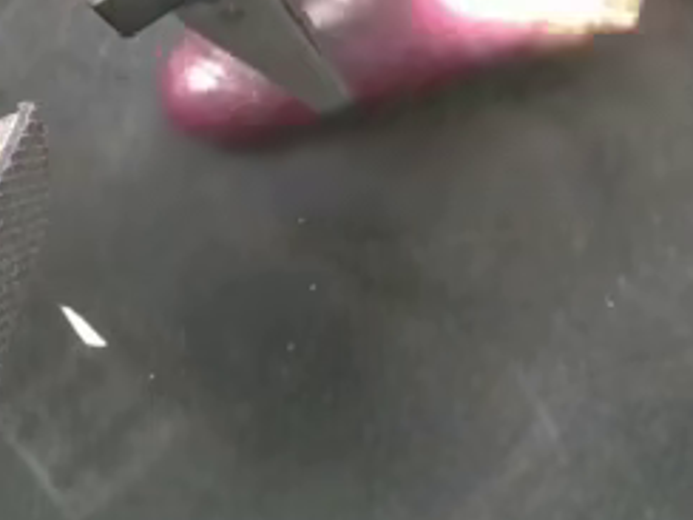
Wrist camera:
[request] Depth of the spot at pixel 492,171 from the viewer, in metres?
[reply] 0.331 m
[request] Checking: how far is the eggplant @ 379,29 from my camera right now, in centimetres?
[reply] 30.8 cm
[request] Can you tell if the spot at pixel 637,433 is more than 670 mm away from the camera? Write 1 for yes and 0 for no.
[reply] 0
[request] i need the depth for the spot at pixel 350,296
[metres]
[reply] 0.321 m
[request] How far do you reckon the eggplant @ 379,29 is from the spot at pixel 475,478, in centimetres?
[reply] 14.9 cm
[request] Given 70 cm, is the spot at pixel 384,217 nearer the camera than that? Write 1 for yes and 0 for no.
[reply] 1
